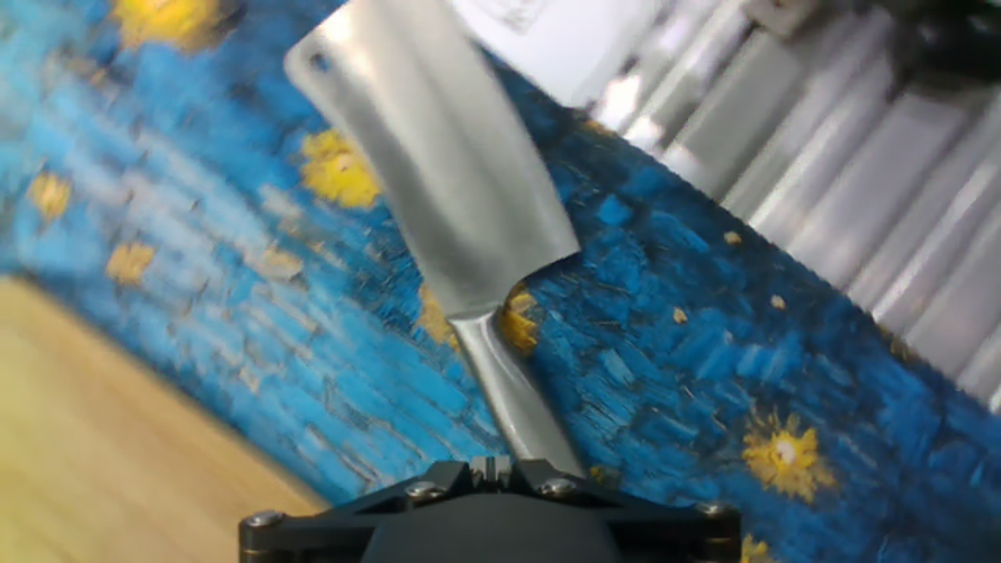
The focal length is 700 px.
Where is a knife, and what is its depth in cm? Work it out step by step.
Position in the image: (387, 68)
Endpoints: (418, 266), (553, 186)
Span in pixels = sqrt((553 - 418)^2 + (266 - 186)^2) = 157 px
Actual span: about 8.1 cm
Distance = focal length * actual span / span in pixels = 700 * 8.1 / 157 = 36.1 cm
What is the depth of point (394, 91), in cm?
36.4
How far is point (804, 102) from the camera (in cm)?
37.2
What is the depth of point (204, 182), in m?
0.367
